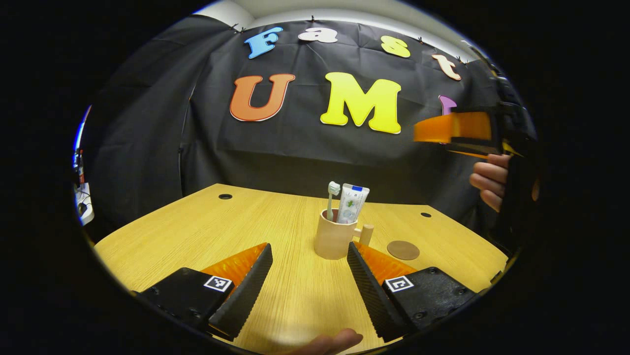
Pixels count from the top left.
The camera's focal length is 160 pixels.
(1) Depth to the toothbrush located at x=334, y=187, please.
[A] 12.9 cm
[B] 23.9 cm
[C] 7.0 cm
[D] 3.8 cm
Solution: [B]
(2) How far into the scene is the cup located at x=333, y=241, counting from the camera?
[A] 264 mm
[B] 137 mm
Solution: [A]
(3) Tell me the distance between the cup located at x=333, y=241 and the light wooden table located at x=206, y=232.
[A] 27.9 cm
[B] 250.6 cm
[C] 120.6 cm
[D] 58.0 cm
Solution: [A]
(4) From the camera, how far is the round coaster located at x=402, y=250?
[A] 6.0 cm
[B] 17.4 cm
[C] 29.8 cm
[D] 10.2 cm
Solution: [C]
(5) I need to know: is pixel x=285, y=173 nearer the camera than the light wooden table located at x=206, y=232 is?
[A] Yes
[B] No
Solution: [B]
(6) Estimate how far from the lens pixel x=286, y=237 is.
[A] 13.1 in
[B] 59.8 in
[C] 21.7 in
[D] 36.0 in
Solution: [A]
